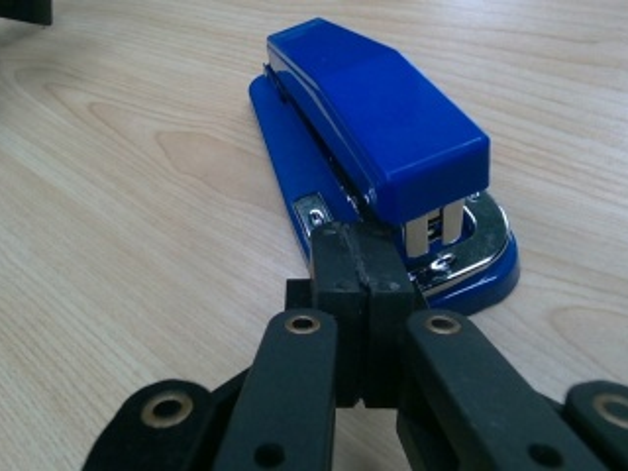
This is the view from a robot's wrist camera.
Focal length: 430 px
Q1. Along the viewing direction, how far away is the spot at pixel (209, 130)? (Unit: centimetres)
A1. 19.3

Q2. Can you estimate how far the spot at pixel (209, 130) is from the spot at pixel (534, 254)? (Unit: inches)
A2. 5.6

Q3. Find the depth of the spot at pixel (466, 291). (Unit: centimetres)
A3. 11.4

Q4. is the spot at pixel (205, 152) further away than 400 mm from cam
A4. No

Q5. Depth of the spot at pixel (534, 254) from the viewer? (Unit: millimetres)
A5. 127

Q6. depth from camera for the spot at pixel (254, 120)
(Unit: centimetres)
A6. 19.1

